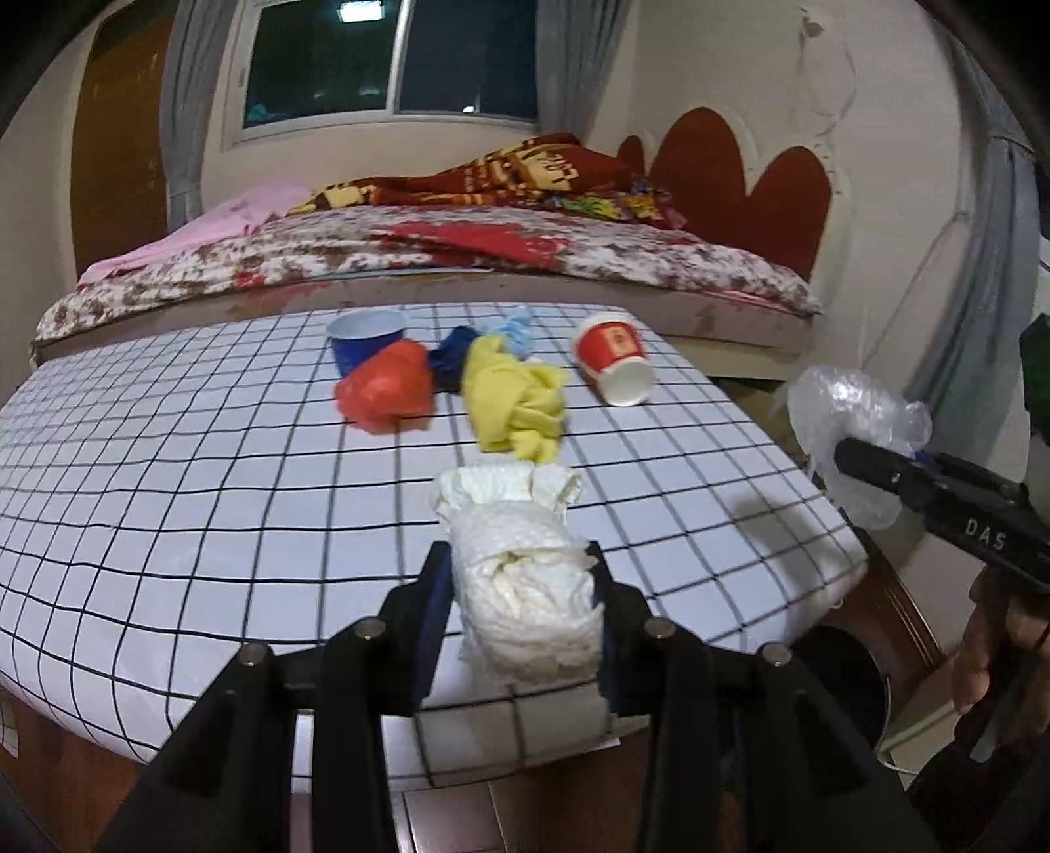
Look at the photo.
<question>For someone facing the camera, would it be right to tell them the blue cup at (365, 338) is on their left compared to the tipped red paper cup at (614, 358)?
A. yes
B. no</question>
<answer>B.</answer>
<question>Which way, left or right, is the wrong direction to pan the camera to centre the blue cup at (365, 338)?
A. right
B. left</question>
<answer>A.</answer>
